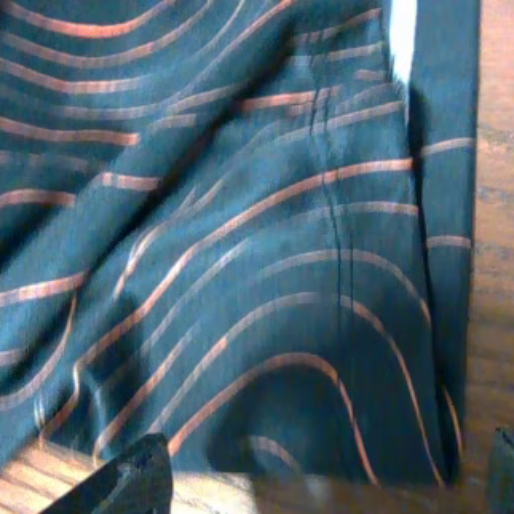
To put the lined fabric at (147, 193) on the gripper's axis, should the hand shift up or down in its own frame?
up

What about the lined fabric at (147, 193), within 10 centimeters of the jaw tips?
yes

